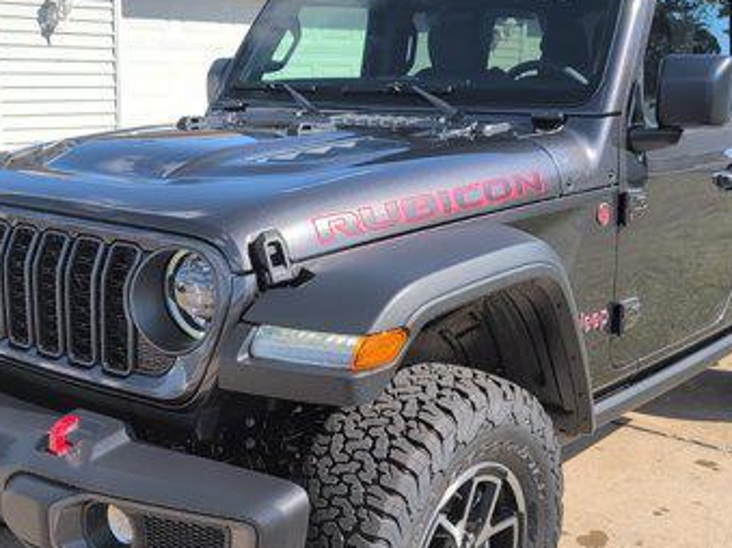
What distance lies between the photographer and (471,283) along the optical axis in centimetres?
244

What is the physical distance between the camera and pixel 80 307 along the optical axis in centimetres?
248

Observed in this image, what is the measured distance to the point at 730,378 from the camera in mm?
5668

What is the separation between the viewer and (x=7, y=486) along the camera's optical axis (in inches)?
89.3

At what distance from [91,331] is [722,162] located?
2.40 metres

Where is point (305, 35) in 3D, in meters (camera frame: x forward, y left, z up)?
(4.18, 0.24, 0.95)

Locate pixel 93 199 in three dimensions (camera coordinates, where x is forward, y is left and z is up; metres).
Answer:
(2.50, 0.66, 0.18)

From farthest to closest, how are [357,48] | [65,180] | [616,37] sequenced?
1. [357,48]
2. [616,37]
3. [65,180]

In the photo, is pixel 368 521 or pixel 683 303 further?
pixel 683 303

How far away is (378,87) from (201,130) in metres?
0.64

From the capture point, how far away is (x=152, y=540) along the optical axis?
2165mm

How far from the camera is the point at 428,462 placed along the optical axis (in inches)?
90.5

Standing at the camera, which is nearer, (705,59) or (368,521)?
(368,521)

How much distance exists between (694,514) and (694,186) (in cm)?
122

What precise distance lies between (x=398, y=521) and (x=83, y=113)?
7.80m

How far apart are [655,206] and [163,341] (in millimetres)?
1817

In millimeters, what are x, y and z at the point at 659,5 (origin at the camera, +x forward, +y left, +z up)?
(3470, -940, 864)

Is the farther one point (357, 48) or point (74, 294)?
point (357, 48)

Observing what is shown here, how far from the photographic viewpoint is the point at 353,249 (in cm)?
243

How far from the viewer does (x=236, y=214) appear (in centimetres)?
231

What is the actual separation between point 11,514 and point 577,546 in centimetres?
210

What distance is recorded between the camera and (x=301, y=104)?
12.5 feet

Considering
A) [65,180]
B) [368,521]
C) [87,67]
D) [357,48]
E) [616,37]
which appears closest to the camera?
[368,521]
